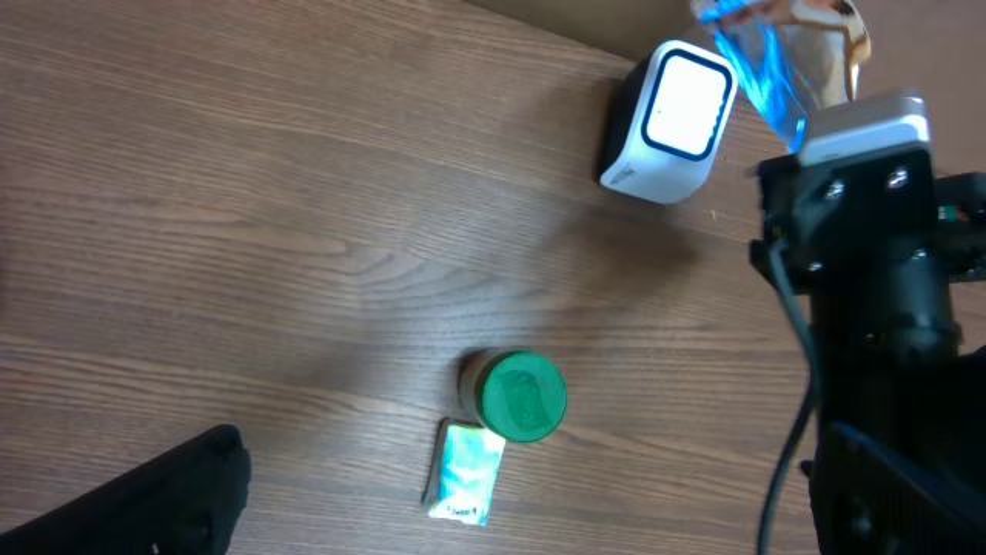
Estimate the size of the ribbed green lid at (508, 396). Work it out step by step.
Real span ≈ 6.8 cm
Edges: (476, 396), (566, 396)
Span in the image = 566 − 476 = 90 px
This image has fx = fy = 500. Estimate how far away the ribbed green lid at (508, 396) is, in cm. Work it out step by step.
Depth = focal length × real span ÷ span in the image = 500 × 6.8 ÷ 90 = 37.8 cm
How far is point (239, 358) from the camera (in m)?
0.396
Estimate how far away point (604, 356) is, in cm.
48.1
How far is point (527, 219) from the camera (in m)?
0.475
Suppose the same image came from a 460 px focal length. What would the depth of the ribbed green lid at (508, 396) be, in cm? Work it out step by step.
Depth = focal length × real span ÷ span in the image = 460 × 6.8 ÷ 90 = 34.8 cm
